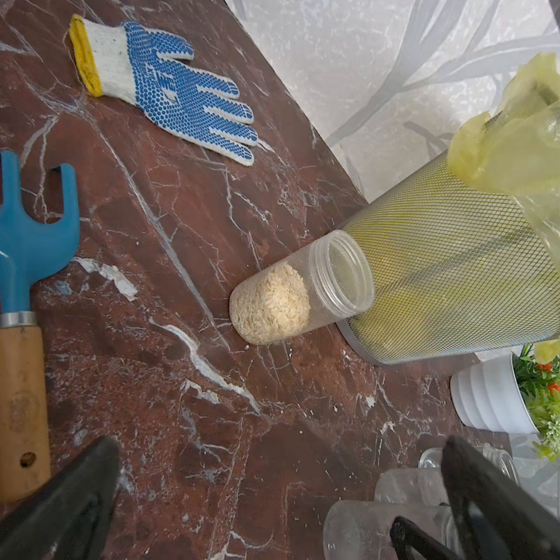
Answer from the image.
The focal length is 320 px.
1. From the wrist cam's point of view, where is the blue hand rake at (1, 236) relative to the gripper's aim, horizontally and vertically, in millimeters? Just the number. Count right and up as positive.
[-160, 23]
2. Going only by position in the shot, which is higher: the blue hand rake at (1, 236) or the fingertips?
the blue hand rake at (1, 236)
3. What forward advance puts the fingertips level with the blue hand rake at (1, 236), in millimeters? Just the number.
109
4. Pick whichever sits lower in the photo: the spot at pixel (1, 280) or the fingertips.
the fingertips
